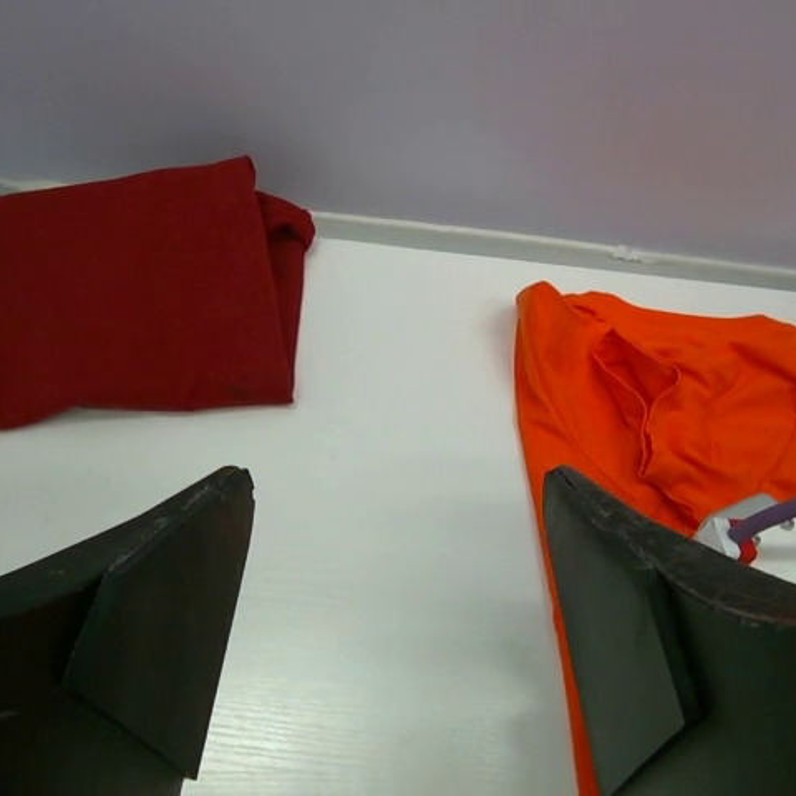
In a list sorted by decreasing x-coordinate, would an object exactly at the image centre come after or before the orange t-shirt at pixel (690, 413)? After
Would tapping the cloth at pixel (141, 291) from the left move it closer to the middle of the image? Yes
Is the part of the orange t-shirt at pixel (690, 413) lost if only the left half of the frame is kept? Yes
